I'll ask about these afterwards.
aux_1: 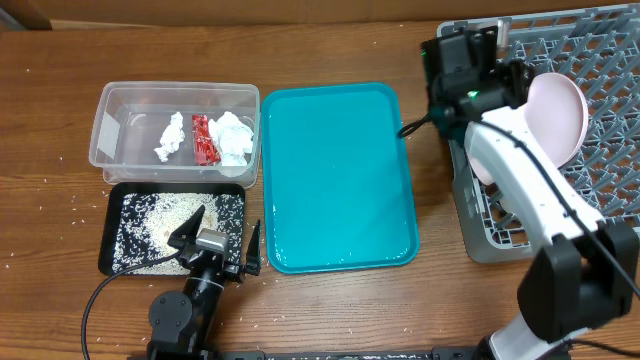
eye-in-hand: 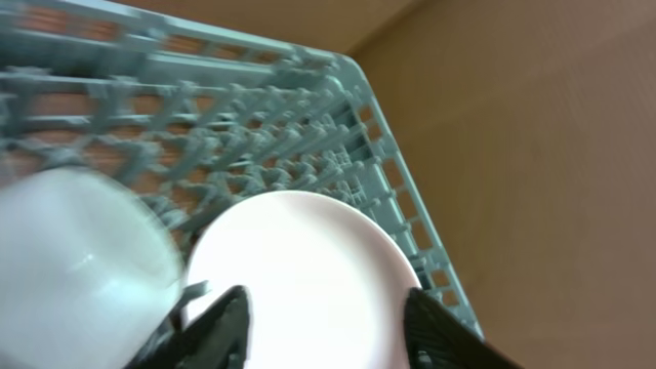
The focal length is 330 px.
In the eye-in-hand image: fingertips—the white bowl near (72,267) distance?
roughly 4.6 in

